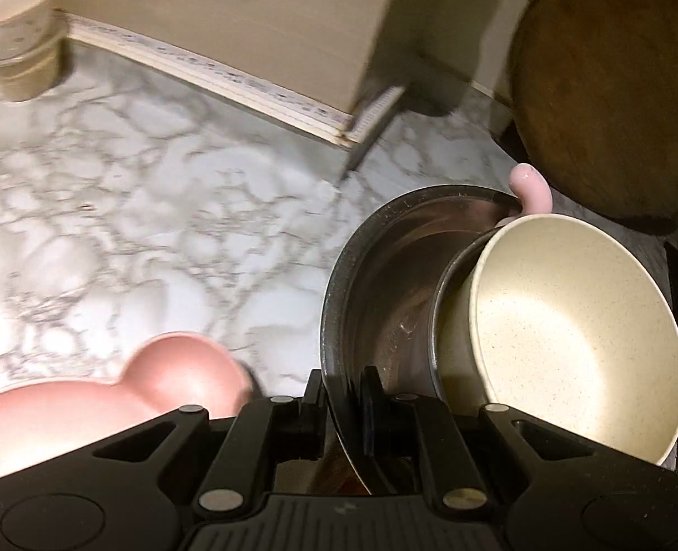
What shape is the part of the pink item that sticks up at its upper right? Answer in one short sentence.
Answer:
It is rounded, like an ear.
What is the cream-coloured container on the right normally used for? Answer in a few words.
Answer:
Holding food or drink
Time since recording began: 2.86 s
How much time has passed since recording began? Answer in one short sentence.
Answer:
2.86 seconds have passed since recording began.
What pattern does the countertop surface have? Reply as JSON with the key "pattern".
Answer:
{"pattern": "marbled with grey veins"}
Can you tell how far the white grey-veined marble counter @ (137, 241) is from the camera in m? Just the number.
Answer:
0.317
